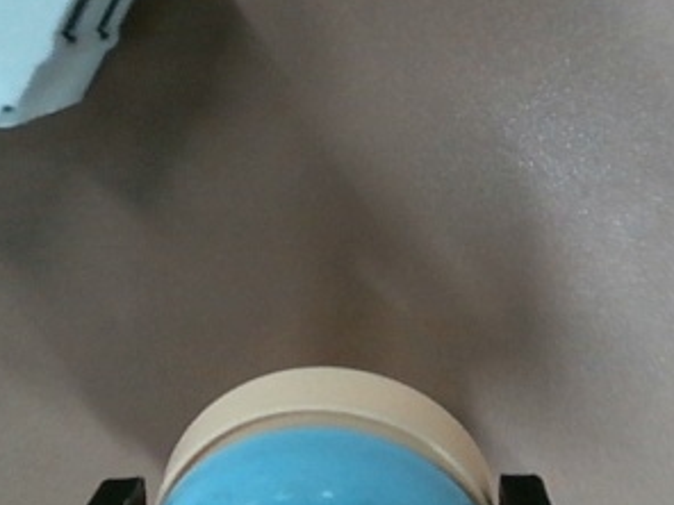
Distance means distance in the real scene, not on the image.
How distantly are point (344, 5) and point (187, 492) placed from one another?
8.9 centimetres

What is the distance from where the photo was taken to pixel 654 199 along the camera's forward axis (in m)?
0.168

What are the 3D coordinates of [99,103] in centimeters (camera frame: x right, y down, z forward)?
(-4.5, -2.9, 16.9)

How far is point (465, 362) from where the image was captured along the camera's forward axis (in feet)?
0.590

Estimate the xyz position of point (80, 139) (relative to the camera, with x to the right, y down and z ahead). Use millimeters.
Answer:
(-49, -22, 172)

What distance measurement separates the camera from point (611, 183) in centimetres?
16.7

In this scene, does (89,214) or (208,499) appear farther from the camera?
(89,214)

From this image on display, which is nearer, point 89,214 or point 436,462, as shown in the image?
point 436,462

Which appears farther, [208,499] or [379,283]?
[379,283]

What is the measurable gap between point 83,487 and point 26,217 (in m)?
0.060

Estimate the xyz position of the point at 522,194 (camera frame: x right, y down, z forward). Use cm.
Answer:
(3.6, -1.1, 16.9)

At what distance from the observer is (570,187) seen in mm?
168

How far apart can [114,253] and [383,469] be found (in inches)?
2.95

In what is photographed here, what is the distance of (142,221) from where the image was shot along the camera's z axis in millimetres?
176

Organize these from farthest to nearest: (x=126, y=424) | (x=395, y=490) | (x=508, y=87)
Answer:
(x=126, y=424) > (x=508, y=87) > (x=395, y=490)

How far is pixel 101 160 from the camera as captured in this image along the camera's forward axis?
17.2cm

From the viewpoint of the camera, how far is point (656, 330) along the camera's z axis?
175 mm

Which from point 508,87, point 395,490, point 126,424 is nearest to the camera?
point 395,490

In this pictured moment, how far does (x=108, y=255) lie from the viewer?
178 mm

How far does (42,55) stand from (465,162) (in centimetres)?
7.8

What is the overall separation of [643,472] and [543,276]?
0.049m

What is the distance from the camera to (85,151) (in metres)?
0.172
